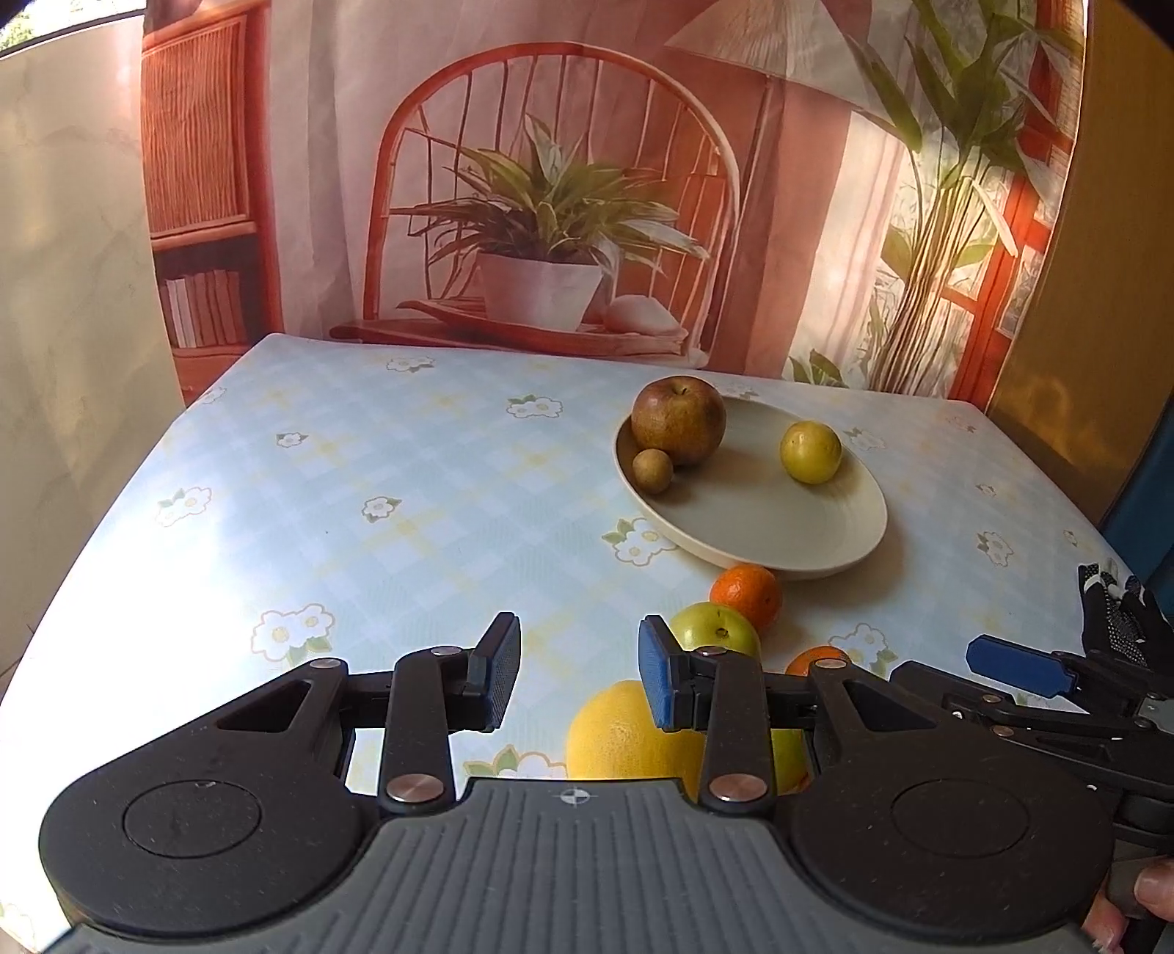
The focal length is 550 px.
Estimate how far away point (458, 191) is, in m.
0.519
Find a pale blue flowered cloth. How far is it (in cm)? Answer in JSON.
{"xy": [352, 469], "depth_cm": 35.7}
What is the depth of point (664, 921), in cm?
4.0
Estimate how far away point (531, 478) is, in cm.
36.8
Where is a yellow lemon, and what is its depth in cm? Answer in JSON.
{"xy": [810, 453], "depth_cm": 36.5}
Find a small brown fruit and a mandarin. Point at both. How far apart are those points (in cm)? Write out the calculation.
Small brown fruit: at (651, 472), depth ~ 34.6 cm
Mandarin: at (745, 596), depth ~ 26.1 cm
Offset across the image ~ 7.4 cm
Depth offset = 34.6 - 26.1 = 8.5 cm
Straight-line distance = sqrt(offset across the image**2 + depth offset**2) = sqrt(7.4**2 + 8.5**2) = 11.3 cm
